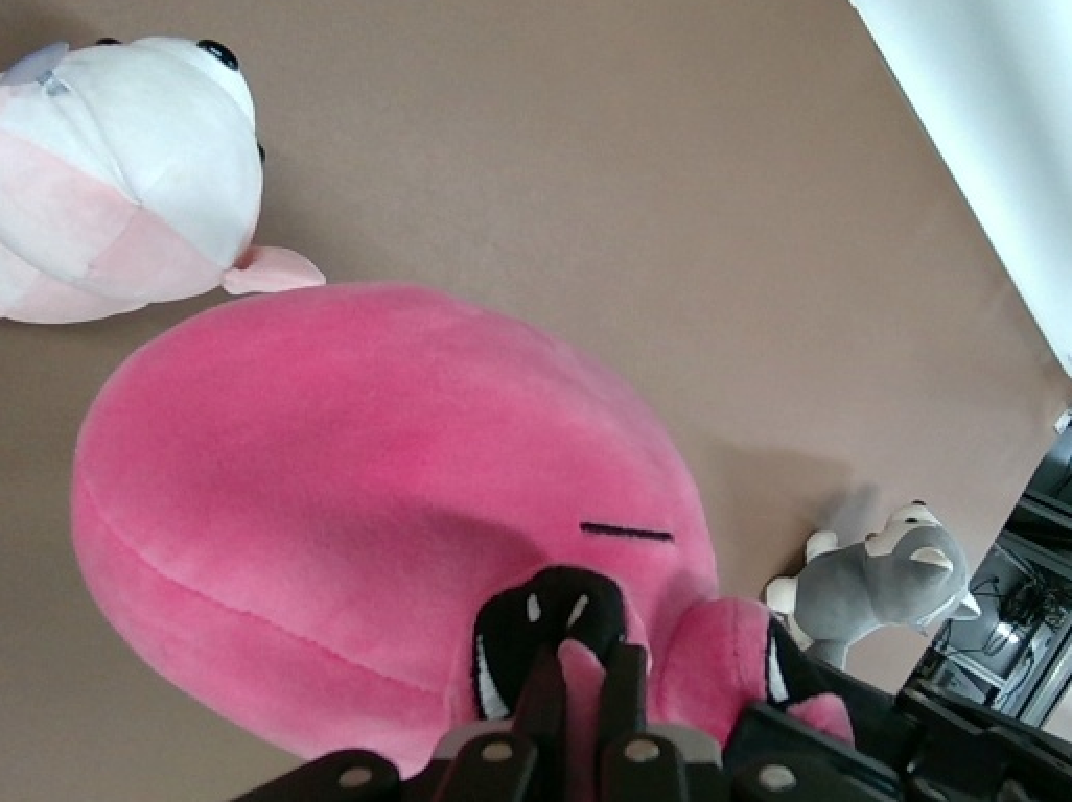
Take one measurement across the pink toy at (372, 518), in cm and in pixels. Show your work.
Physical size ≈ 16.8 cm
Edge pixels: (110, 383), (741, 709)
Size in pixels = √((741 - 110)² + (709 - 383)²) = 710 px
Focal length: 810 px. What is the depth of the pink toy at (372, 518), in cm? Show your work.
Distance = focal length × physical size / size in pixels = 810 × 16.8 / 710 = 19.2 cm
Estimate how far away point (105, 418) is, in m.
0.190
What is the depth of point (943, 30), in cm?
75.3
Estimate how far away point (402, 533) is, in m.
0.188
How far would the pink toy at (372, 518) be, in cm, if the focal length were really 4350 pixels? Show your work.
Distance = focal length × physical size / size in pixels = 4350 × 16.8 / 710 = 102.9 cm
